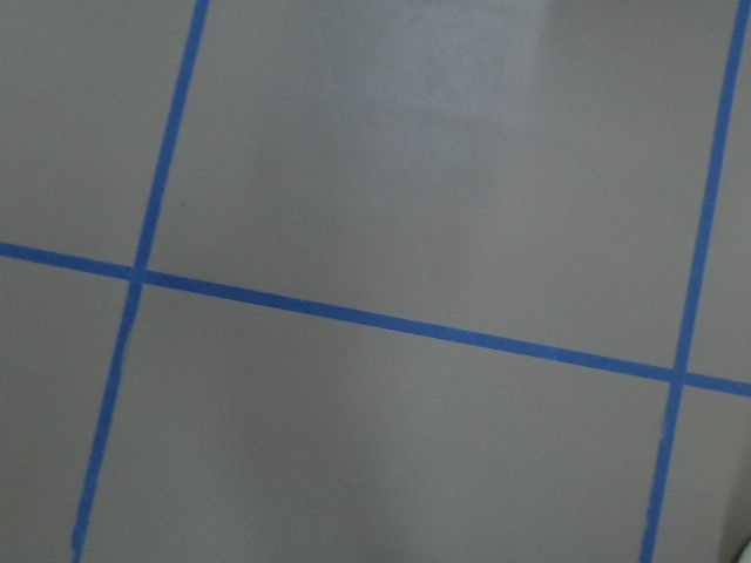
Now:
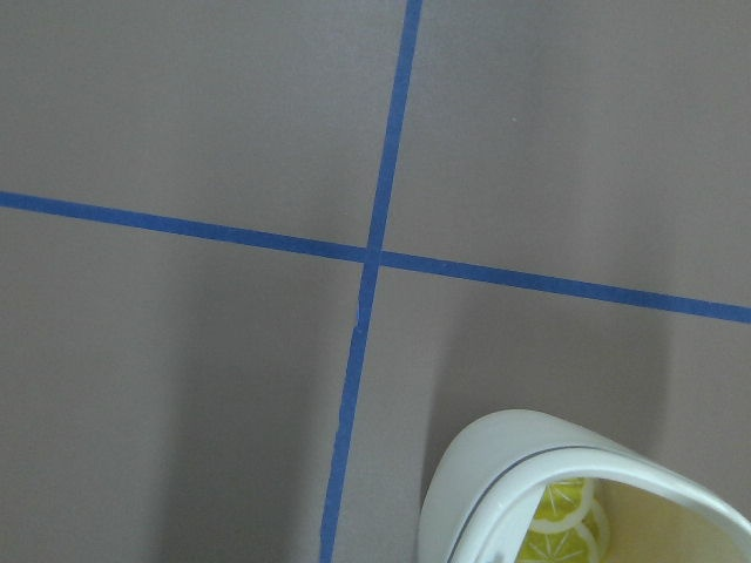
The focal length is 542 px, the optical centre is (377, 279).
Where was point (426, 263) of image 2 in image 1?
[725, 384]
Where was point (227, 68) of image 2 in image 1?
[550, 202]
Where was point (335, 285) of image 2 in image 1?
[645, 402]
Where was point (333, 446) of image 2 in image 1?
[642, 545]
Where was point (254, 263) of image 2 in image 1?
[573, 380]
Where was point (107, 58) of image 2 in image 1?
[441, 187]
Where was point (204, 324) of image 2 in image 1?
[529, 434]
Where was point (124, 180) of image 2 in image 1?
[457, 300]
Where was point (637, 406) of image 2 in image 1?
out of view
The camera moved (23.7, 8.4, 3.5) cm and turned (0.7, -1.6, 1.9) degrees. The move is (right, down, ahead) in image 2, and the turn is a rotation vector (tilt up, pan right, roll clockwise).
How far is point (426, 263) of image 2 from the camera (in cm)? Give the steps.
Same point in image 1: (725, 384)
Lens distortion: small
With the camera's turn undone = (725, 384) rotated by (-0.7, 1.6, -1.9) degrees = (751, 381)
Disparity in x = 751 - 426 = 325 px
Pixels from centre = 751 - 377 = 374 px
Depth = (focal length × move right - pixels from centre × move ahead) / disparity = (542 × 23.7 - 374 × 3.5) / 325 = (12845.4 - 1309) / 325 = 11536.4 / 325 = 35.5 cm
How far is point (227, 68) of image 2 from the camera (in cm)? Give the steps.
Same point in image 1: (550, 202)
Lens distortion: small
With the camera's turn undone = (550, 202) rotated by (-0.7, 1.6, -1.9) degrees = (564, 202)
Disparity in x = 564 - 227 = 337 px
Pixels from centre = 564 - 377 = 187 px
Depth = (focal length × move right - pixels from centre × move ahead) / disparity = (542 × 23.7 - 187 × 3.5) / 337 = (12845.4 - 654.5) / 337 = 12190.9 / 337 = 36.2 cm
